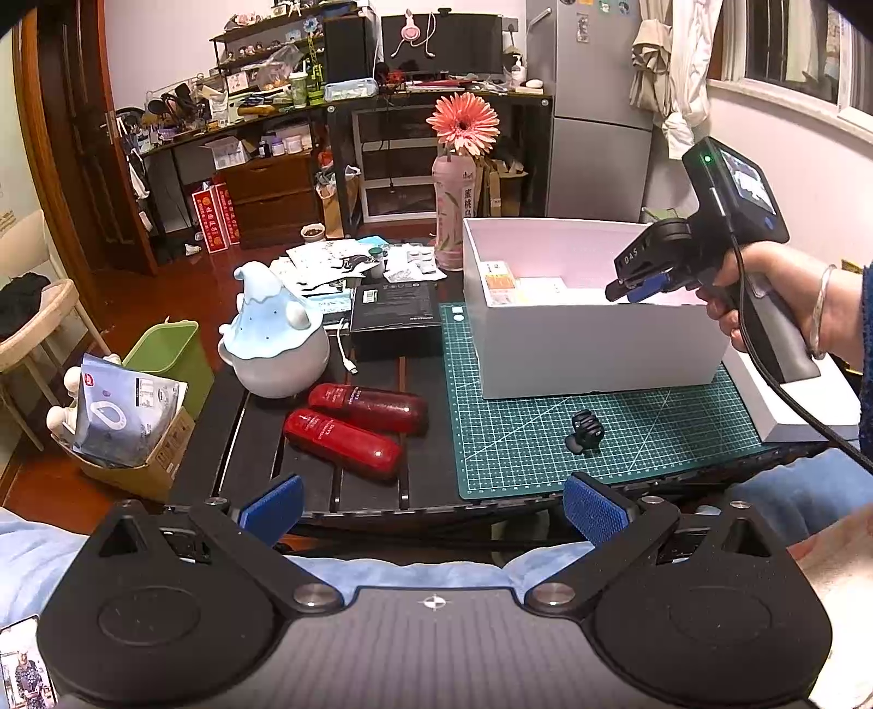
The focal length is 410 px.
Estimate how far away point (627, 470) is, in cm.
34.3
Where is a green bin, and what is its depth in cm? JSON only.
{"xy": [168, 346], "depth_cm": 107.3}
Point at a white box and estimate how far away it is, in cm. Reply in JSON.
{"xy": [592, 343], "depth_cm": 36.6}
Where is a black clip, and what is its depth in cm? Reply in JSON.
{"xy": [586, 437], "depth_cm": 34.6}
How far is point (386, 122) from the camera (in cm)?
175.5
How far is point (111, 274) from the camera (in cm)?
200.3
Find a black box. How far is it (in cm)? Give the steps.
Pixel: (395, 318)
Edge pixels: (351, 323), (440, 317)
Span in the image = √((440 - 351)² + (323 - 317)²) = 89 px
True span ≈ 10.1 cm
Depth = focal length · true span / span in the image = 410 · 10.1 / 89 = 46.5 cm
